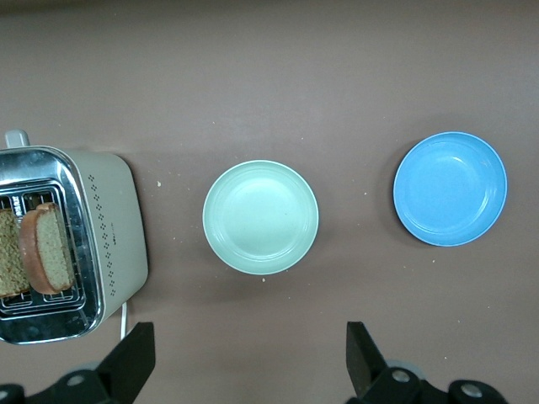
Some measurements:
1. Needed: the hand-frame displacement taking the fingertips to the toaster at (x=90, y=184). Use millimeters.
left 229, up 67 and forward 268
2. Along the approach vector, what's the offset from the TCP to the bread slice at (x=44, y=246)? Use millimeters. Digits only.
205
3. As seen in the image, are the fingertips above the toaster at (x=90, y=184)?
no
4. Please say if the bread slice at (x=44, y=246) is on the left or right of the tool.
left
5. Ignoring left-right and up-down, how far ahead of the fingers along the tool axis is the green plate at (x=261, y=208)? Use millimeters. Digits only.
416
